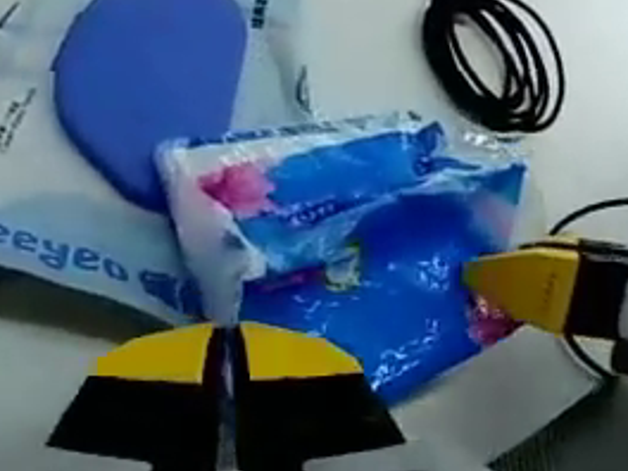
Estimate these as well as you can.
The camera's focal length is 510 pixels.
camera to the spot at pixel (253, 60) distance pls
Reply in plain English. -> The spot at pixel (253, 60) is at a depth of 21.1 centimeters.
I need the depth offset of the spot at pixel (384, 298) relative to the spot at pixel (24, 177), please. Reply in plain English. -> Relative to the camera, the spot at pixel (384, 298) is deeper than the spot at pixel (24, 177) by 3.0 centimeters.
I'm trying to tell which is farther from the camera, the spot at pixel (86, 3) or the spot at pixel (541, 417). Reply in plain English. -> As for the spot at pixel (86, 3) and the spot at pixel (541, 417), the farther away is the spot at pixel (541, 417).
